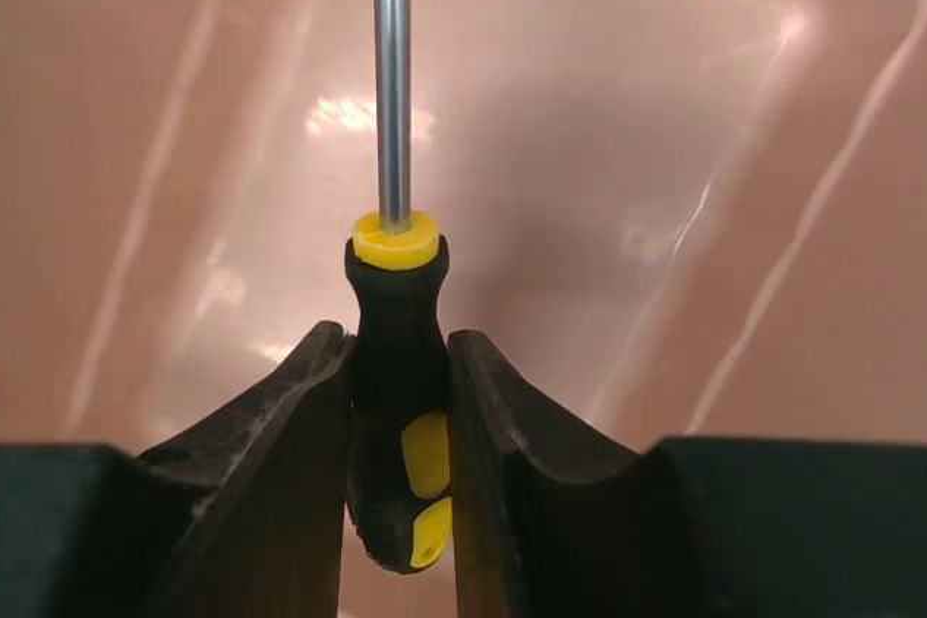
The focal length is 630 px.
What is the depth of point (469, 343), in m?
0.126
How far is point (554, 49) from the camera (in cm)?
20.8
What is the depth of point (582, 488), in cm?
4.1
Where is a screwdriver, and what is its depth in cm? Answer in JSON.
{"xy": [397, 245], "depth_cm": 12.1}
